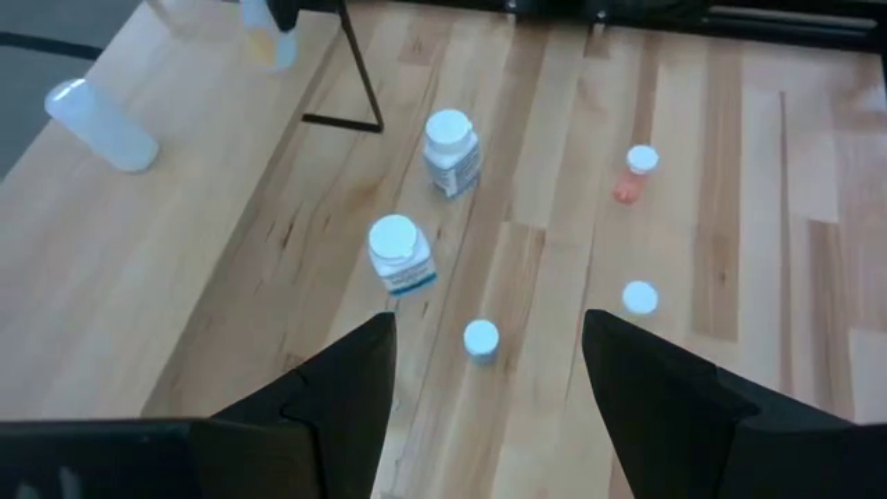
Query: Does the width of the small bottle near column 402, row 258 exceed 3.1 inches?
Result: no
